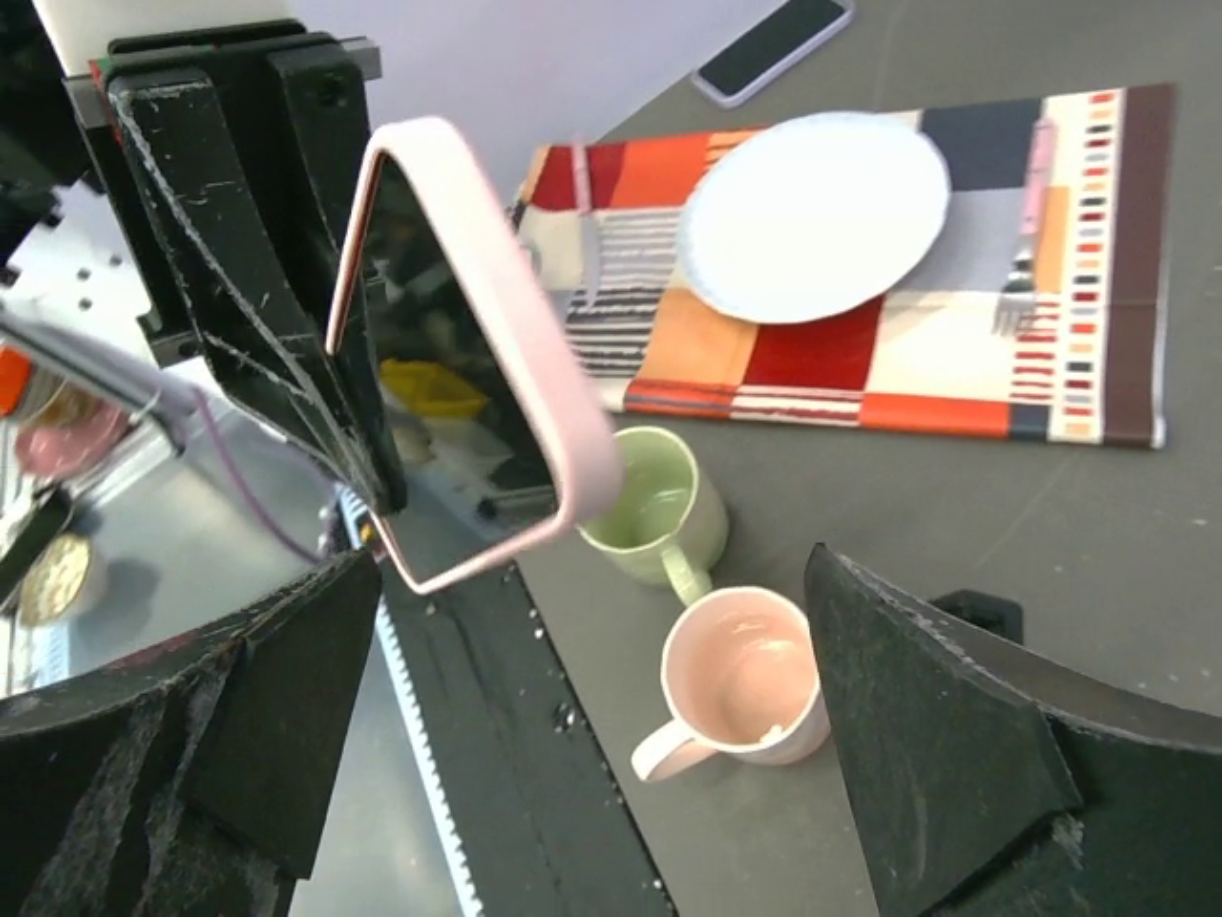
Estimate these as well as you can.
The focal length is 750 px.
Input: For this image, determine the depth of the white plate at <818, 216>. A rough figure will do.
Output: It's roughly 61 centimeters from the lens.
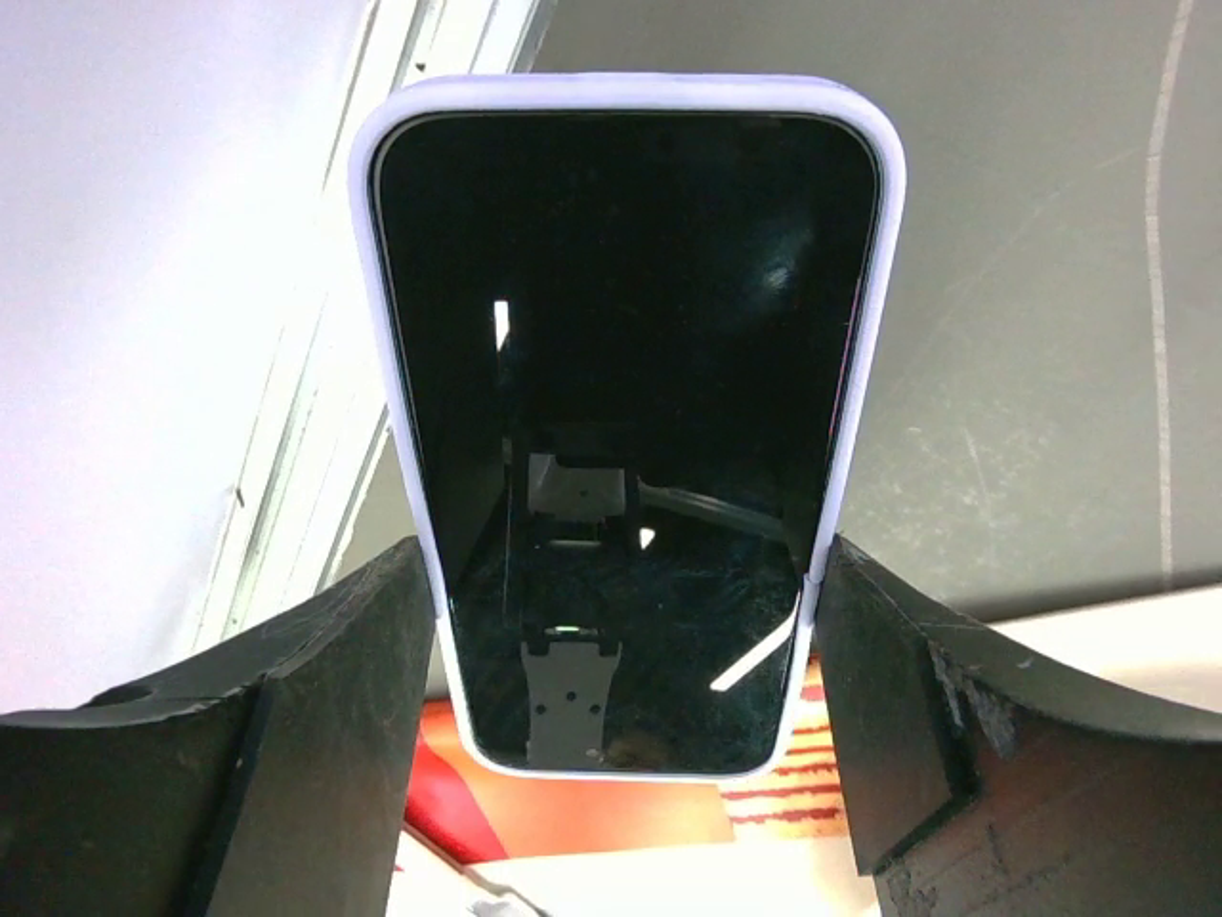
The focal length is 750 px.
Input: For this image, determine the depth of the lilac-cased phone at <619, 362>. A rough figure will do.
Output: It's roughly 12 centimeters from the lens.
